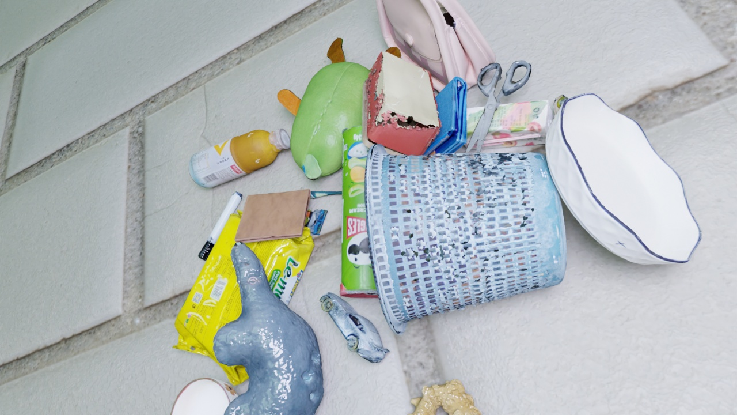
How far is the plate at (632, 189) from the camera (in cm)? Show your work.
Edge pixels: (558, 98), (685, 262)
Real size across the view ≈ 22.1 cm
Size in the image = √((685 - 558)² + (262 - 98)²) = 207 px
Focal length ≈ 530 px
Distance = focal length · real size / size in the image = 530 · 22.1 / 207 = 56.6 cm
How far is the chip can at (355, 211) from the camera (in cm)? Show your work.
Edge pixels: (358, 127), (357, 297)
Real size across the view ≈ 23.6 cm
Size in the image = √((358 - 357)² + (297 - 127)²) = 170 px
Distance = focal length · real size / size in the image = 530 · 23.6 / 170 = 73.6 cm
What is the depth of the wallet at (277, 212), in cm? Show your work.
Edge pixels: (235, 240), (309, 190)
Real size across the view ≈ 13.5 cm
Size in the image = √((309 - 235)² + (240 - 190)²) = 89 px
Distance = focal length · real size / size in the image = 530 · 13.5 / 89 = 80.4 cm
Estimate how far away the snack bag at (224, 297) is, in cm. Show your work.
Edge pixels: (308, 227), (227, 377)
Real size across the view ≈ 26.0 cm
Size in the image = √((308 - 227)² + (377 - 227)²) = 170 px
Distance = focal length · real size / size in the image = 530 · 26.0 / 170 = 81.1 cm
